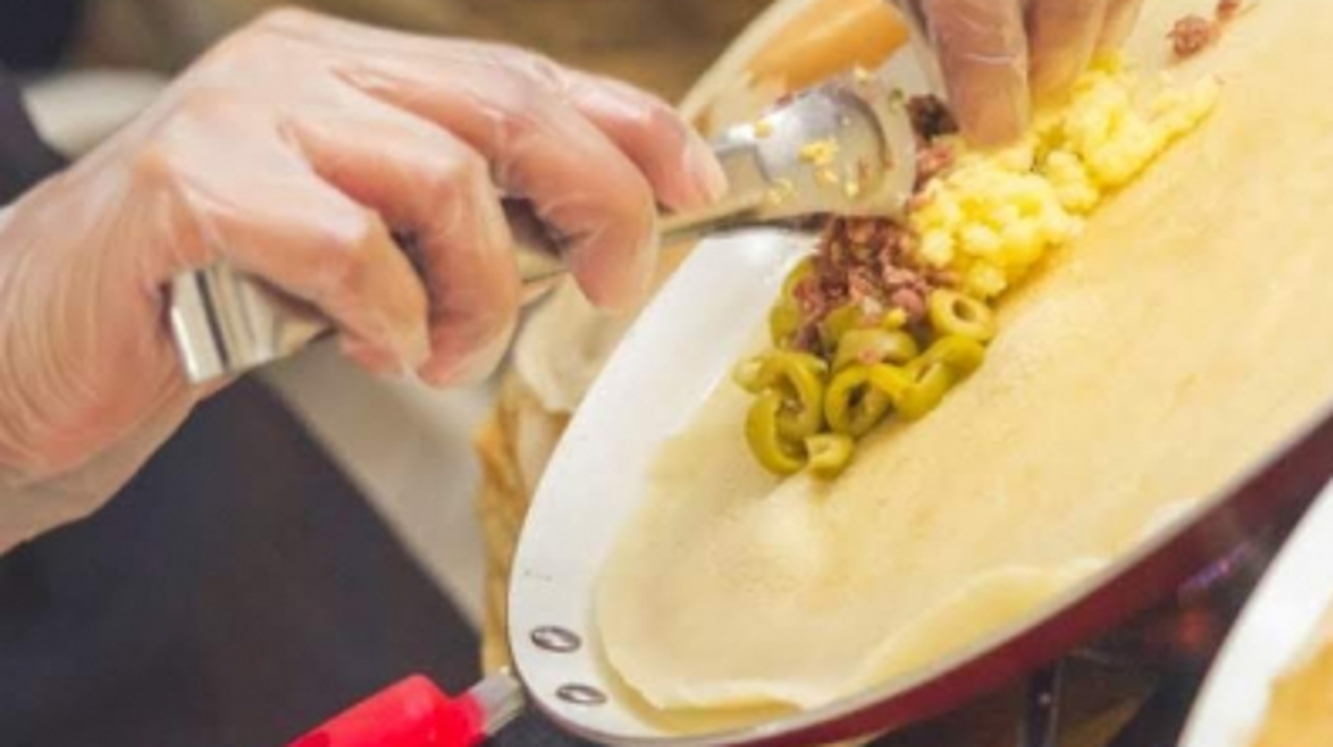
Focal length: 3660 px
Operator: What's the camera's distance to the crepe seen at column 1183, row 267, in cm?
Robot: 72.7 centimetres
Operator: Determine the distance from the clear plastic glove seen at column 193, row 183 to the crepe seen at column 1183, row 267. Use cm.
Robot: 19.4 centimetres
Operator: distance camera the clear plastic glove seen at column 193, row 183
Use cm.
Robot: 68.5 centimetres
